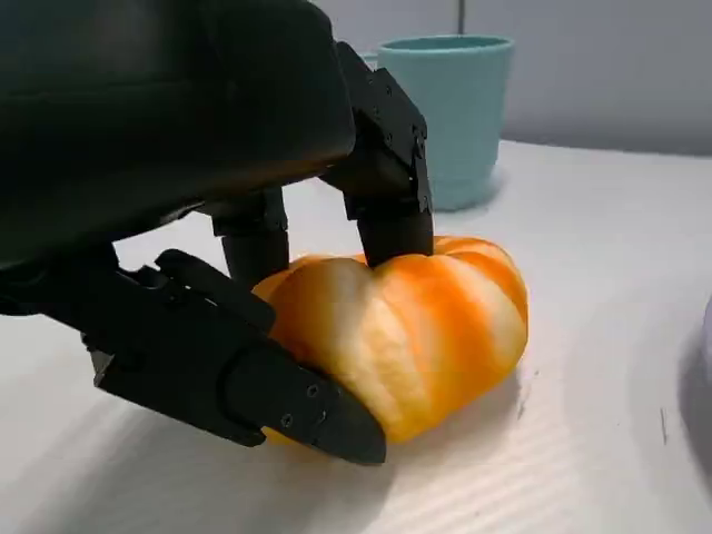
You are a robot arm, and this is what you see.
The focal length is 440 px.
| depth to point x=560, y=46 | 32.2 cm |
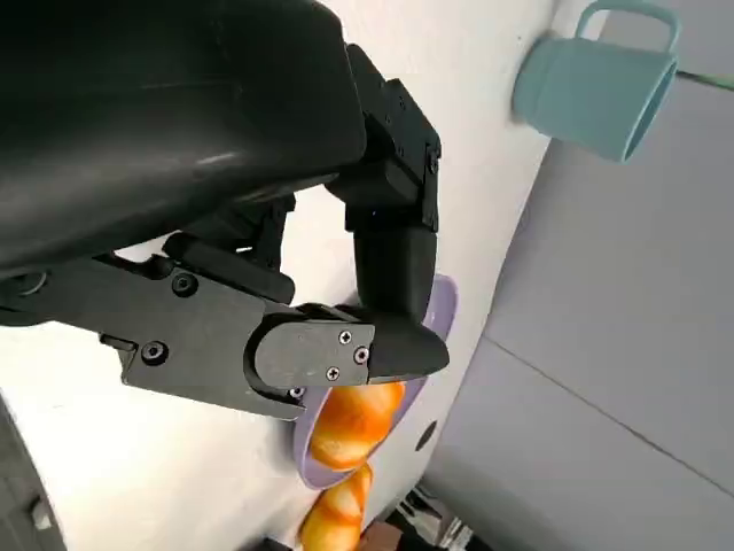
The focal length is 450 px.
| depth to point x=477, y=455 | 66.4 cm |
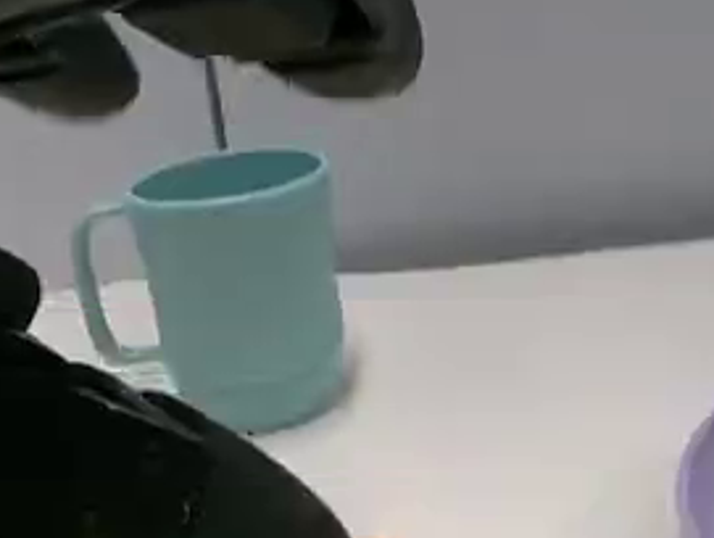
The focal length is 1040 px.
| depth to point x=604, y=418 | 35.3 cm |
